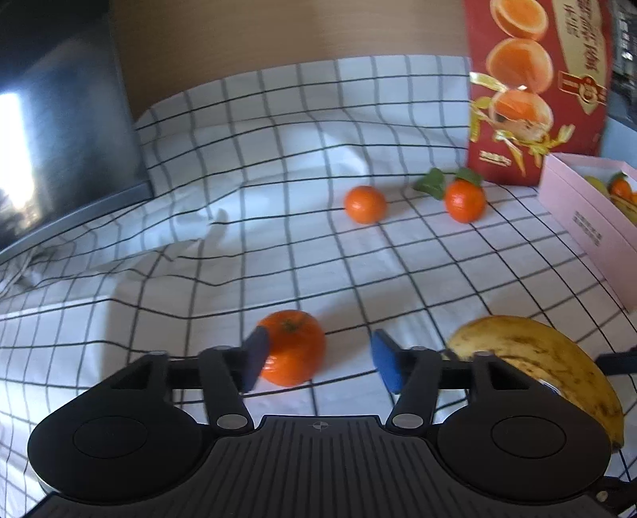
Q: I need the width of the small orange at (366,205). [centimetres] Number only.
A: 4.3
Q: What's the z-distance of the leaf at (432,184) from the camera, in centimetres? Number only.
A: 31.7
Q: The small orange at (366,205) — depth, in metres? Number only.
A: 0.286
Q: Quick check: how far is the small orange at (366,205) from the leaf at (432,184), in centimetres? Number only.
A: 9.7
